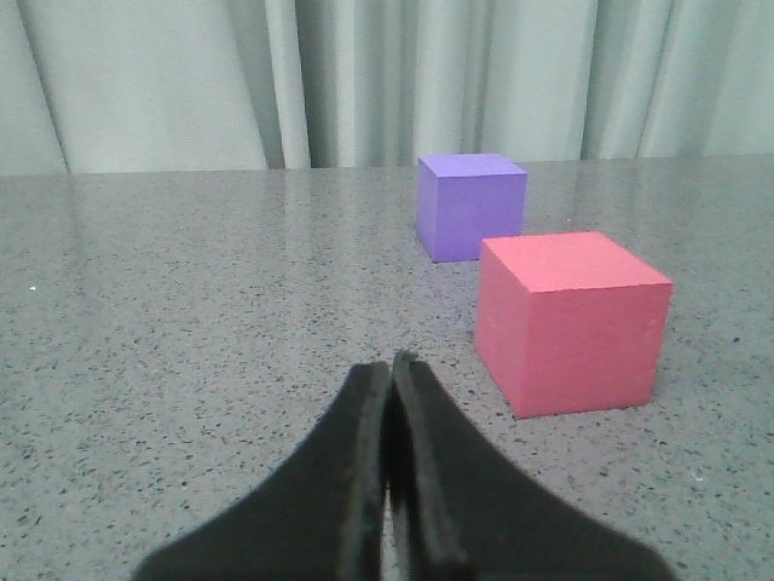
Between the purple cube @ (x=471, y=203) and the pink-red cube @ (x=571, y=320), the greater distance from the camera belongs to the purple cube.
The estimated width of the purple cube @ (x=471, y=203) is 0.08 metres.
